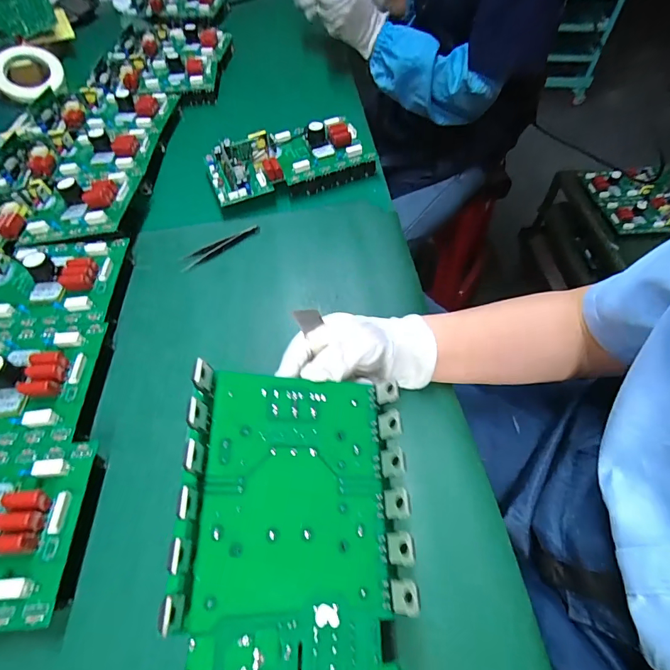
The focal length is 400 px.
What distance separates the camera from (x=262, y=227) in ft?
1.696

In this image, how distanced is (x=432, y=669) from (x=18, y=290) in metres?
0.518

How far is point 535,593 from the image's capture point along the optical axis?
1.214 ft

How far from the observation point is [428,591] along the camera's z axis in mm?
284

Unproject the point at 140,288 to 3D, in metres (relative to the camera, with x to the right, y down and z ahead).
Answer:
(-0.231, -0.056, 0.474)

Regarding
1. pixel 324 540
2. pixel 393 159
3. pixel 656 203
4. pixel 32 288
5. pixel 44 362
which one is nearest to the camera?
pixel 324 540

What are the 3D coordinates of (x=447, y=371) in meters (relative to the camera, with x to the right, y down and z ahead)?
(0.103, 0.033, 0.367)

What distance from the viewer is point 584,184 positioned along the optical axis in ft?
3.569

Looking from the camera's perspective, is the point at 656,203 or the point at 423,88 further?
the point at 656,203

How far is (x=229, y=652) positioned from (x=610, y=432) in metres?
0.314

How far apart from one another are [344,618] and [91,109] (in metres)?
0.788

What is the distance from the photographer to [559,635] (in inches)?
13.42

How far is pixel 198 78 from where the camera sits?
2.287ft

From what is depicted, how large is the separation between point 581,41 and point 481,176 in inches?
68.21

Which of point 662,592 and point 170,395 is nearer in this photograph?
point 662,592

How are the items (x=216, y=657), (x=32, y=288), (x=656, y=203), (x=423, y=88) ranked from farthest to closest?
(x=656, y=203), (x=423, y=88), (x=32, y=288), (x=216, y=657)

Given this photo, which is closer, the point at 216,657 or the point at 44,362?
the point at 216,657

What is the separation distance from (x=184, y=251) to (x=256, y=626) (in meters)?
0.423

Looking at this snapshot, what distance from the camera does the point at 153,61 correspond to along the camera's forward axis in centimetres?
74.8

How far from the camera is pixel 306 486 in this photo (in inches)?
9.48

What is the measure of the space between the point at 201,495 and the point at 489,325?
11.20 inches

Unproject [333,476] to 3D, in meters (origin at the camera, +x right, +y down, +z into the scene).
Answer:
(-0.001, 0.088, 0.248)

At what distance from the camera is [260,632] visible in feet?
0.663
